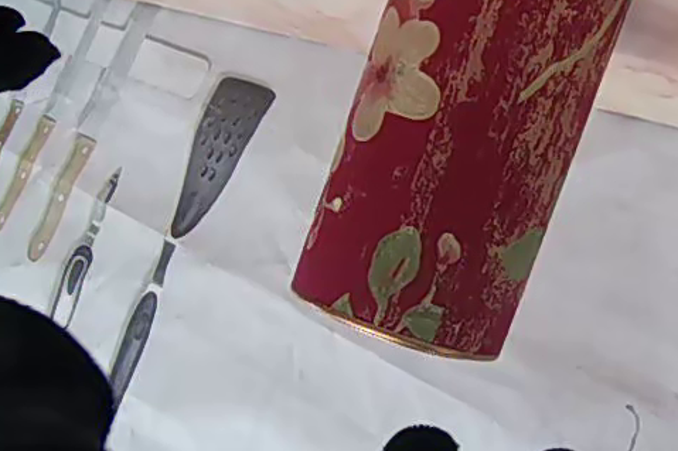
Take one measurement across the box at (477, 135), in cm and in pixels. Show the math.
True span ≈ 9.5 cm
Opposite edges: (354, 93), (570, 168)
Span in pixels = √((570 - 354)² + (168 - 93)²) = 229 px
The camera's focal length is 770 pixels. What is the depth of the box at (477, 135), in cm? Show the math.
Distance from the camera = focal length × true span / span in pixels = 770 × 9.5 / 229 = 31.9 cm
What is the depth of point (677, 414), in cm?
51.9
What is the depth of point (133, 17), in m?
0.85
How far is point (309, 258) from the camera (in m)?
0.33
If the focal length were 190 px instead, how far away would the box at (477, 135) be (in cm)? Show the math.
Distance from the camera = focal length × true span / span in pixels = 190 × 9.5 / 229 = 7.9 cm
